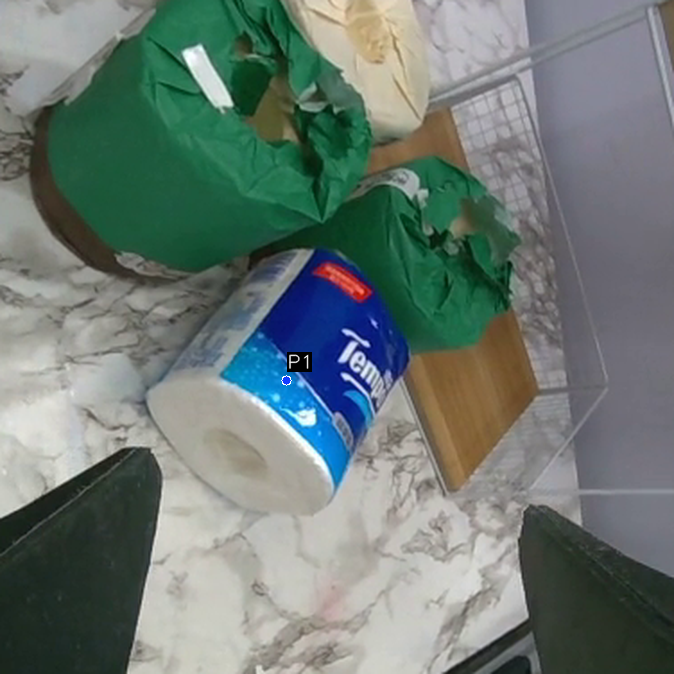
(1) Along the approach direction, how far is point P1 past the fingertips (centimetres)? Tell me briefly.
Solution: Close to 15.7 centimetres.
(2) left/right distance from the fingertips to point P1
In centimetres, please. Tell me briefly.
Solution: Something like 3.0 centimetres left.
